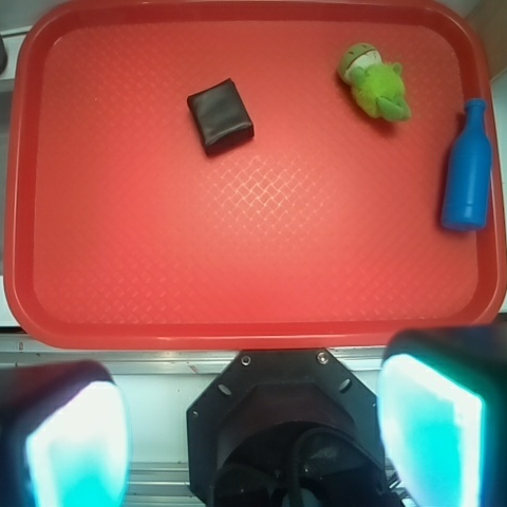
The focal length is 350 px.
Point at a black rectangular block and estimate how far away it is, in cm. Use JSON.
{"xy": [219, 115], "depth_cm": 29.9}
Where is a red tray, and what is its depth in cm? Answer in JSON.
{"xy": [254, 329], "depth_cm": 29.9}
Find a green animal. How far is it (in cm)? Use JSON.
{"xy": [374, 80], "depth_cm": 29.3}
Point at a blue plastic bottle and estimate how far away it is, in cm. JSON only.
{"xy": [466, 170], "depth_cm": 29.4}
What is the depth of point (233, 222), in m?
0.313
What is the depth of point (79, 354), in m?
0.308
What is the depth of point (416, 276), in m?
0.313
